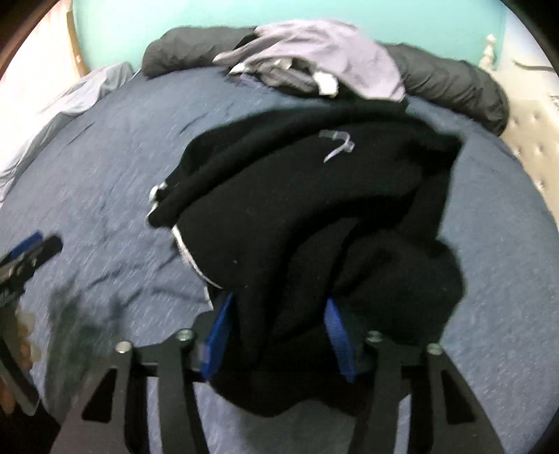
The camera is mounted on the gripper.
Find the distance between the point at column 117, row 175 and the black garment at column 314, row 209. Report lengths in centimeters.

Around 41.3 cm

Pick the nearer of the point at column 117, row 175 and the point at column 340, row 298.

The point at column 340, row 298

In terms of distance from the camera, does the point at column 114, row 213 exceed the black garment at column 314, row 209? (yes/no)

Yes

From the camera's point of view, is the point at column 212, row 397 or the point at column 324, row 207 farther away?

The point at column 212, row 397

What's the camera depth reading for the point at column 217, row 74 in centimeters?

Around 64.4 cm

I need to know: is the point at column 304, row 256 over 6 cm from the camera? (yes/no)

Yes

